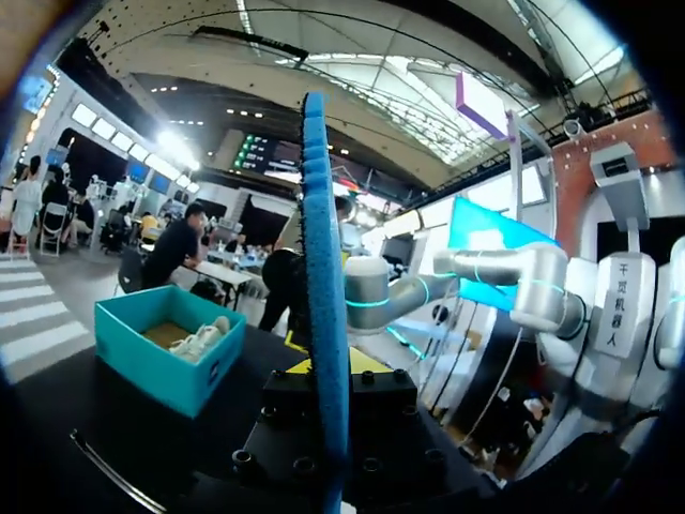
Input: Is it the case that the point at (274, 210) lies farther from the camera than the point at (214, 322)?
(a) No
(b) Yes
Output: (b) Yes
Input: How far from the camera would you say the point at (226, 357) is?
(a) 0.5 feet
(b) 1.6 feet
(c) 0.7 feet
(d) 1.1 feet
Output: (b) 1.6 feet
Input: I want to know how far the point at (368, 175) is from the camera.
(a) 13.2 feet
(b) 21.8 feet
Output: (b) 21.8 feet
